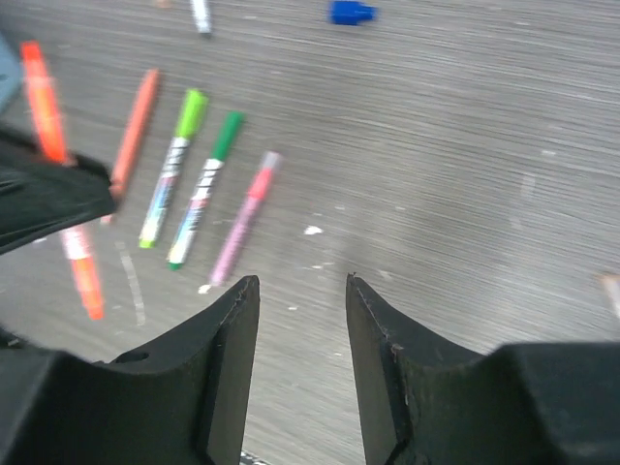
Q: If you faced the camera, which of your ears, right or left, would be farther from the orange pen at <40, 87>? Format: JSON
A: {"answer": "left"}
Q: When laying out callouts, which side of the orange pen at <40, 87>, left or right, is nearer the gripper? Format: JSON
A: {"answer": "right"}
Q: Would the blue cap at <352, 18> lead if the blue cap at <352, 18> and the orange pen at <40, 87> got reeled in toward the camera together? Format: JSON
A: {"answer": "no"}
